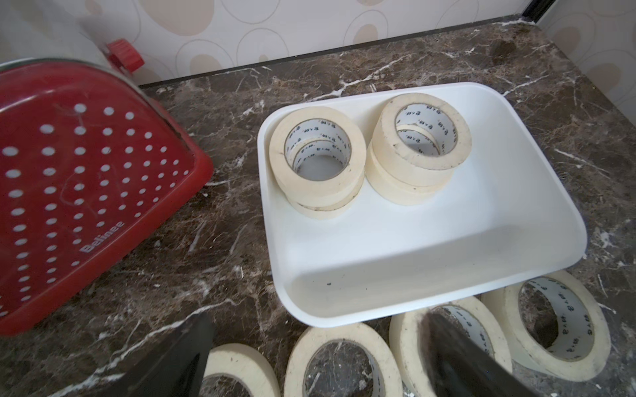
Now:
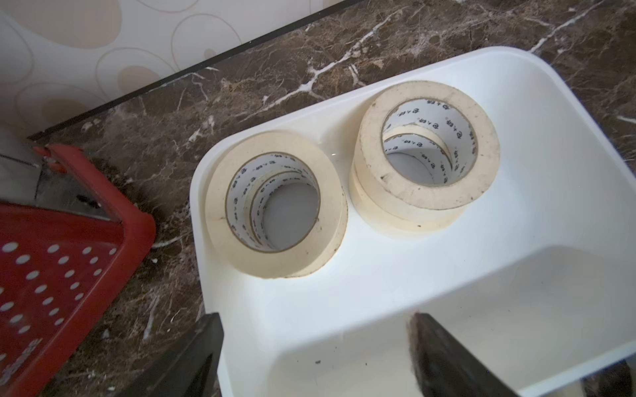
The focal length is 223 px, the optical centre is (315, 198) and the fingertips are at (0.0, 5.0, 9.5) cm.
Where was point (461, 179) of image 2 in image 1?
[446, 154]
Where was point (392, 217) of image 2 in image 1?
[396, 181]
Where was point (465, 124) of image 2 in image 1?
[450, 124]
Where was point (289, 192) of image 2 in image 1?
[317, 160]
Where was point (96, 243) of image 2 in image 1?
[180, 160]
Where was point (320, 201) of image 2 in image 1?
[351, 153]
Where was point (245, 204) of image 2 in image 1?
[291, 156]
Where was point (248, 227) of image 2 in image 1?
[293, 169]
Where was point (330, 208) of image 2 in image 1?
[358, 158]
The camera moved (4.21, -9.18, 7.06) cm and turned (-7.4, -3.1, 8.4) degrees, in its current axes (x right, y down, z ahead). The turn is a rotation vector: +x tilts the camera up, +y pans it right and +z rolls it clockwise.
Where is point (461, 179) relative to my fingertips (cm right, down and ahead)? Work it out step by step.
In image 1: (446, 154)
Lens distortion: small
Without the rotation = (446, 154) rotated by (7.4, 3.1, -8.4) degrees = (458, 100)
Parallax in y = 100 - 179 = -79 px
Pixels from centre = 100 - 198 = -98 px
Depth = (focal length · move down - pixels from centre · move ahead) / parallax = (223 · (-9.18) - (-98) · 7.06) / (-79) = (-2047.14 - (-691.88)) / (-79) = -1355.26 / (-79) = 17.2 cm
Right of the camera ≈ 11.2 cm
Down from the camera ≈ -1.3 cm
Offset = (right, down, depth) - fingertips = (11.2, -1.3, 17.2) - (0.0, 5.0, 9.5) = (11.2, -6.3, 7.7) cm
Would the fingertips close on that exact spot? no
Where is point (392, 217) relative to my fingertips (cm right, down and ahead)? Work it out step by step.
In image 1: (396, 181)
Lens distortion: small
Without the rotation = (396, 181) rotated by (7.4, 3.1, -8.4) degrees = (406, 138)
Parallax in y = 138 - 217 = -79 px
Pixels from centre = 138 - 198 = -60 px
Depth = (focal length · move down - pixels from centre · move ahead) / parallax = (223 · (-9.18) - (-60) · 7.06) / (-79) = (-2047.14 - (-423.6)) / (-79) = -1623.54 / (-79) = 20.6 cm
Right of the camera = (x - centre x) · depth / focal length = (392 - 315) · 20.6 / 223 = 7.1 cm
Down from the camera = (y - centre y) · depth / focal length = (217 - 198) · 20.6 / 223 = 1.8 cm
Offset = (right, down, depth) - fingertips = (7.1, 1.8, 20.6) - (0.0, 5.0, 9.5) = (7.1, -3.2, 11.1) cm
Would the fingertips close on that exact spot? no
